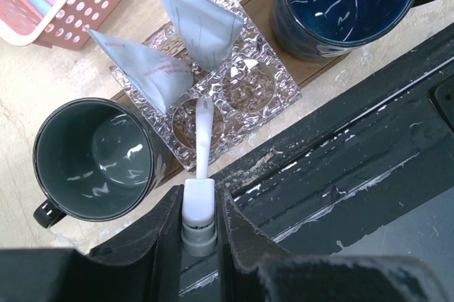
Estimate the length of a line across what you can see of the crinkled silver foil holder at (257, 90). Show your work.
Physical size ≈ 9.9 cm
Edges: (149, 121), (263, 36)
Size in pixels = √((263 − 149)² + (121 − 36)²) = 142 px
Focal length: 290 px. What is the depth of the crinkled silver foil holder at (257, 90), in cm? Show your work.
Distance from the camera = focal length × physical size ÷ size in pixels = 290 × 9.9 ÷ 142 = 20.2 cm
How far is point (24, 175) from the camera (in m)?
0.334
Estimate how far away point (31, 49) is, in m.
0.316
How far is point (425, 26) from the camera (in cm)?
29.5
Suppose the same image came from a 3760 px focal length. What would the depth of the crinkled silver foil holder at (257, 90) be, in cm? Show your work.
Distance from the camera = focal length × physical size ÷ size in pixels = 3760 × 9.9 ÷ 142 = 262.1 cm
